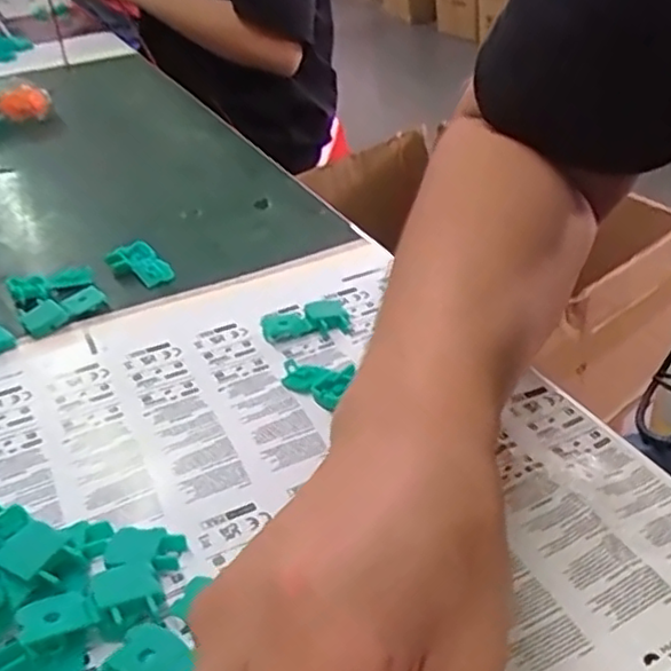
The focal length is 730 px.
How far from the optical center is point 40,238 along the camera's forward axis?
0.52m

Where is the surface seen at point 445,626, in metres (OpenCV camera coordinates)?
(0.026, 0.068, 0.162)

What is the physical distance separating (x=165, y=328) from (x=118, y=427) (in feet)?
0.26

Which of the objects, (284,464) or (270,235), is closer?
(284,464)

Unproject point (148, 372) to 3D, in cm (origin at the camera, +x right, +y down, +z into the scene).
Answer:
(-8.9, 2.0, 37.0)

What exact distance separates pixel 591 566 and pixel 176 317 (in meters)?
0.26

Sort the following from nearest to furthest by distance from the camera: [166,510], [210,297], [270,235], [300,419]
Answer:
[166,510] → [300,419] → [210,297] → [270,235]

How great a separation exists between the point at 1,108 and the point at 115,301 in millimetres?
380

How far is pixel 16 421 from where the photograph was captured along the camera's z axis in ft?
1.14

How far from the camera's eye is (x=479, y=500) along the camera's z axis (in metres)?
0.19

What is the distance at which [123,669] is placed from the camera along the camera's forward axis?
0.22 meters

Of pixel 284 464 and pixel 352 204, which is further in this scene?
pixel 352 204

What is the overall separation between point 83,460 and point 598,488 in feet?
0.71

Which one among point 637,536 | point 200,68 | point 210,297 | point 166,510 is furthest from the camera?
point 200,68

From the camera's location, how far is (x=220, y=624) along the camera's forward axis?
0.523ft

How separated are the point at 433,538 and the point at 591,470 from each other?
0.457 feet

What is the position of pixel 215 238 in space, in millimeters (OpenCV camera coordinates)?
(-74, -59, 496)

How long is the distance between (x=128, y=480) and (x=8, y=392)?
0.09 metres

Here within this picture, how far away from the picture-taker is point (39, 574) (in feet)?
0.82

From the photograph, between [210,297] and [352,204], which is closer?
[210,297]

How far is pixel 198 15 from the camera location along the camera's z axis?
100.1 cm

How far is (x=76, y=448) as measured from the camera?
1.086ft

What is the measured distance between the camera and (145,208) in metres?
0.53
